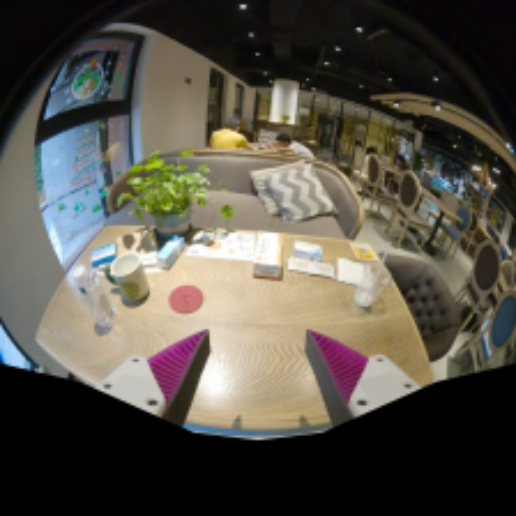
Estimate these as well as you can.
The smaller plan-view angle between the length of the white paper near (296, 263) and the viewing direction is 83 degrees.
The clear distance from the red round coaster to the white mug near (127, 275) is 0.05 m.
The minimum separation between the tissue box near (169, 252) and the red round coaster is 0.09 m.
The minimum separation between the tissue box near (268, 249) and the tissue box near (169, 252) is 0.23 m.
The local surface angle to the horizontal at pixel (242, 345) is 0 degrees.
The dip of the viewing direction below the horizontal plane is 38 degrees.
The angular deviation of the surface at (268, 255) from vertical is 88 degrees.
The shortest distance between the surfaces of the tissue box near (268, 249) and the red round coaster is 0.15 m.
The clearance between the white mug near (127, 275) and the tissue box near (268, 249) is 0.28 m.
